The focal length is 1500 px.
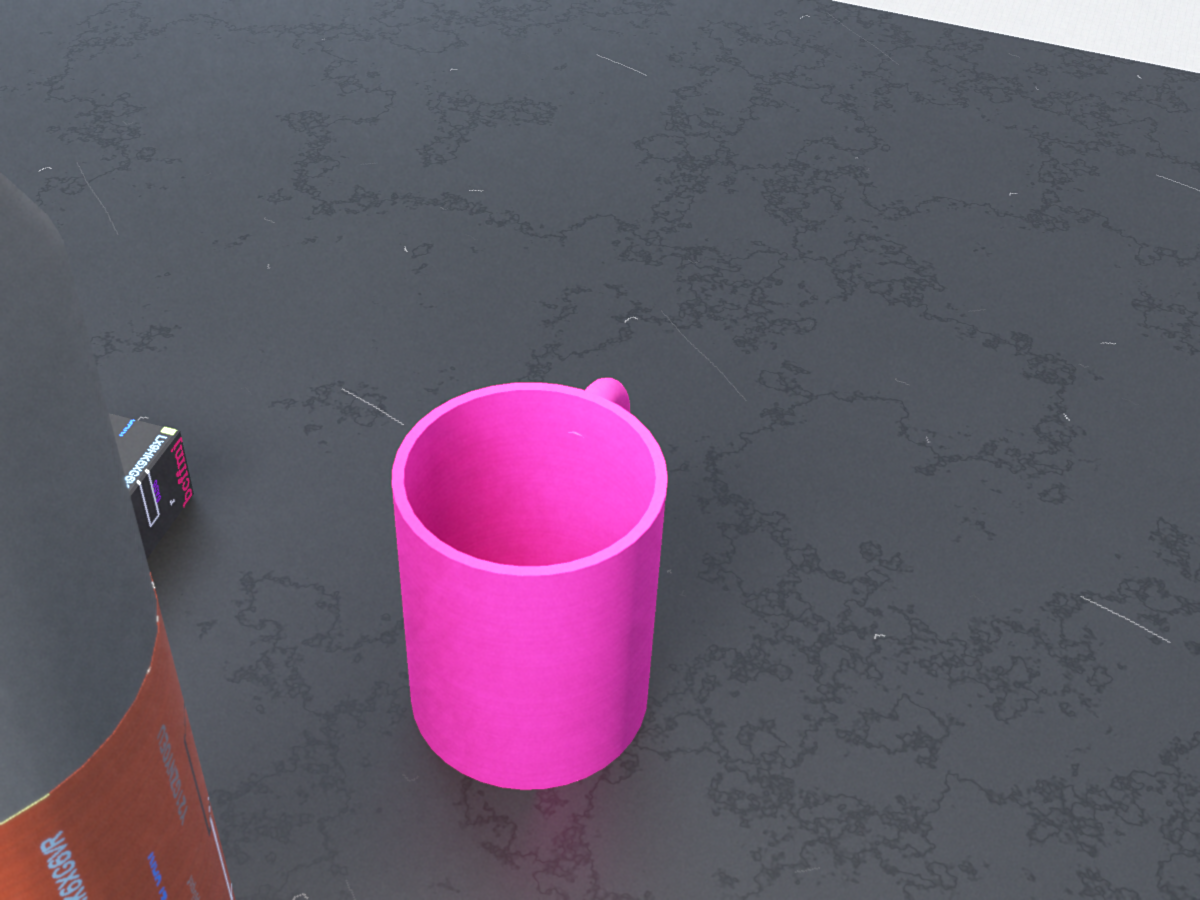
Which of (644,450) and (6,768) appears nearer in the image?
(6,768)

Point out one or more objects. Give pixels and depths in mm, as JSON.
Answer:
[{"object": "mug", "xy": [533, 633], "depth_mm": 387}]

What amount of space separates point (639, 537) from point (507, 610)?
0.126 feet

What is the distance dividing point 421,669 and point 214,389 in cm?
18.4

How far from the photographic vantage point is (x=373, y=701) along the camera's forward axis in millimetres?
457

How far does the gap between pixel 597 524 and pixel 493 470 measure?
0.118 ft

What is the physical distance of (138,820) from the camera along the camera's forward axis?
0.278 meters

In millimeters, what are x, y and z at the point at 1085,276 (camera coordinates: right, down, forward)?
(202, -72, 626)

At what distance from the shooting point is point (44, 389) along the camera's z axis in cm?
21.5

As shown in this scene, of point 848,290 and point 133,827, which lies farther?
point 848,290

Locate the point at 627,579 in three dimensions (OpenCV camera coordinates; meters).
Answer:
(0.007, 0.034, 0.389)

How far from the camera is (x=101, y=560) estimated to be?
24.3 centimetres

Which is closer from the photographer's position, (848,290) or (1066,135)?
(848,290)

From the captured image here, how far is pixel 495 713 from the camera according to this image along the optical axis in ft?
1.352

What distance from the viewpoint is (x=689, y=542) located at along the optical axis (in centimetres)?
50.9

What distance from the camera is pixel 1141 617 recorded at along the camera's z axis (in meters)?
0.491

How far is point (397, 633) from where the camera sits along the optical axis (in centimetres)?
47.6

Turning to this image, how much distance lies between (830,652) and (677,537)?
0.067 metres
